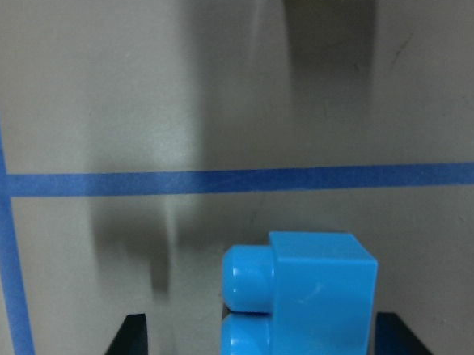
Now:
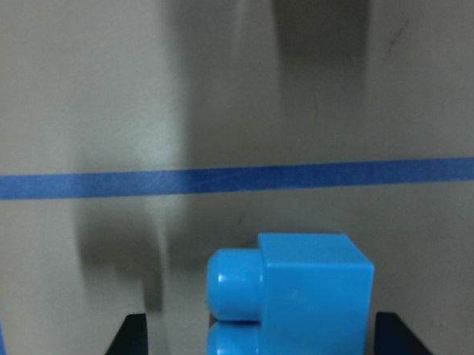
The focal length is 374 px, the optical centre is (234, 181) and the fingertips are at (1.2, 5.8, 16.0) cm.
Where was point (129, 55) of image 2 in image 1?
[152, 64]
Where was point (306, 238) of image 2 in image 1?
[314, 236]
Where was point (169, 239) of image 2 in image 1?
[186, 236]
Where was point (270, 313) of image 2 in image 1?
[281, 306]
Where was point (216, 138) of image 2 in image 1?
[231, 142]
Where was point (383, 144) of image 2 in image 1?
[388, 149]
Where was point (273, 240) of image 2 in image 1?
[284, 238]
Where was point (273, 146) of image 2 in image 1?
[284, 150]
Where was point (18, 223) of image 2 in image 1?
[47, 219]
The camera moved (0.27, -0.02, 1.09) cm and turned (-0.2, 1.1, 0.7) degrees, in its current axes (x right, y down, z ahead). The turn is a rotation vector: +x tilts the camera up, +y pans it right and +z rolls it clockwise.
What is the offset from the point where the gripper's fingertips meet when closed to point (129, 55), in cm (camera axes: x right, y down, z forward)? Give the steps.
Match in image 1: (152, 64)
Lens distortion: small
Corrected for the turn = (152, 64) rotated by (0.2, -1.1, -0.7) degrees = (143, 63)
Parallax in x = 143 - 129 = 14 px
Pixels from centre = 143 - 234 = -91 px
Depth = (focal length * move right - pixels from centre * move ahead) / parallax = (374 * 0.27 - (-91) * 1.09) / 14 = (100.98 - (-99.19)) / 14 = 200.17 / 14 = 14.3 cm
Right of the camera = (x - centre x) * depth / focal length = (129 - 234) * 14.3 / 374 = -4.0 cm
Down from the camera = (y - centre y) * depth / focal length = (55 - 181) * 14.3 / 374 = -4.8 cm
Offset = (right, down, depth) - fingertips = (-4.0, -4.8, 14.3) - (1.2, 5.8, 16.0) = (-5.2, -10.6, -1.7) cm
Is that point where the fingertips would close? no
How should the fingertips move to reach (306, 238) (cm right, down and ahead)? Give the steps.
Match in image 1: (314, 236)
Lens distortion: small
Corrected for the turn = (314, 236) rotated by (0.2, -1.1, -0.7) degrees = (307, 234)
Parallax in y = 234 - 238 = -4 px, too small to triangulate
Depth by eye ~ 14.9 cm
Right of the camera = (x - centre x) * depth / focal length = (306 - 234) * 14.9 / 374 = 2.9 cm
Down from the camera = (y - centre y) * depth / focal length = (238 - 181) * 14.9 / 374 = 2.3 cm
Offset = (right, down, depth) - fingertips = (2.9, 2.3, 14.9) - (1.2, 5.8, 16.0) = (1.7, -3.5, -1.1) cm
Is that point where the fingertips would close? no
